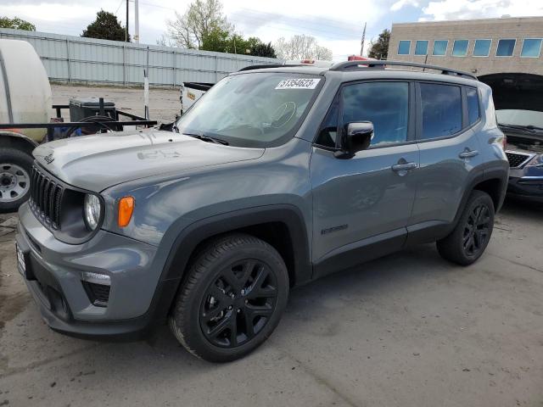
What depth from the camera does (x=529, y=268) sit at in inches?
178

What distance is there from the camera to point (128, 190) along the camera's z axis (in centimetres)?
214

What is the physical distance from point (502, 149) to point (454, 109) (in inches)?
35.5

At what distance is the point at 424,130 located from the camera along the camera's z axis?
358 cm

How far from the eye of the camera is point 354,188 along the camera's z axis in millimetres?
2957

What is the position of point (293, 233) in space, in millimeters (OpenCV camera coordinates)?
(142, 190, 2697)

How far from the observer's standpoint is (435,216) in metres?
3.74

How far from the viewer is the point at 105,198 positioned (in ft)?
6.99

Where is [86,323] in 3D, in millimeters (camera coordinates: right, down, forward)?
(-945, 615, 2191)

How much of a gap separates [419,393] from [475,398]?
0.32 m

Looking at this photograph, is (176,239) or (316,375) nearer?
(176,239)

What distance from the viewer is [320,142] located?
2.85m

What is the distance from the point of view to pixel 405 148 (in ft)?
11.1

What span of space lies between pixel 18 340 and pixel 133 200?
1.49 metres

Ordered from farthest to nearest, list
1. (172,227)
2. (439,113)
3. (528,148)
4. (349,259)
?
(528,148) > (439,113) > (349,259) > (172,227)

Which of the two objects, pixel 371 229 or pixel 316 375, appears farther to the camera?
pixel 371 229

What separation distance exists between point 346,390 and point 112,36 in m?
56.0

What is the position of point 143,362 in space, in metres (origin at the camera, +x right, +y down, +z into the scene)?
(-0.79, 0.99, 2.66)

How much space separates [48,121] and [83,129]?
582 mm

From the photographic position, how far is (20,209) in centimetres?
293

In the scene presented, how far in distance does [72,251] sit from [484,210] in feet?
12.7

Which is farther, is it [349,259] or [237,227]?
[349,259]

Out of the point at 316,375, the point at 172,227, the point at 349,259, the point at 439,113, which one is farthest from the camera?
the point at 439,113
